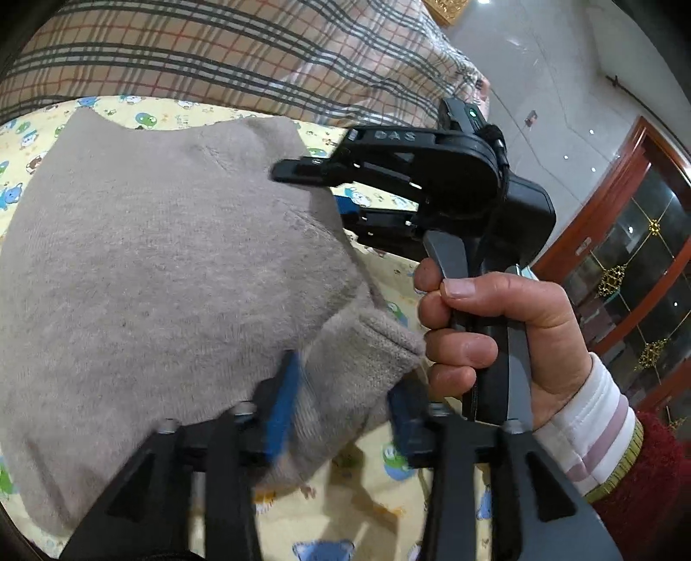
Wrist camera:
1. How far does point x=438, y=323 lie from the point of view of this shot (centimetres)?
I'd say 13.1 centimetres.
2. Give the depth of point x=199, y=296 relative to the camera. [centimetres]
Its depth is about 11.1 centimetres.
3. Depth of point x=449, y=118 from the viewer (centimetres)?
Point x=449, y=118 sits about 15.0 centimetres away.
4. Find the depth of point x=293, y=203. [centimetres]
Depth: 15.9 centimetres.
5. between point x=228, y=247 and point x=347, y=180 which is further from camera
point x=347, y=180
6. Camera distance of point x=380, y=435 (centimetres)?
Roughly 13.1 centimetres.
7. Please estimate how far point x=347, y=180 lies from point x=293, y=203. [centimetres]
roughly 3.7 centimetres
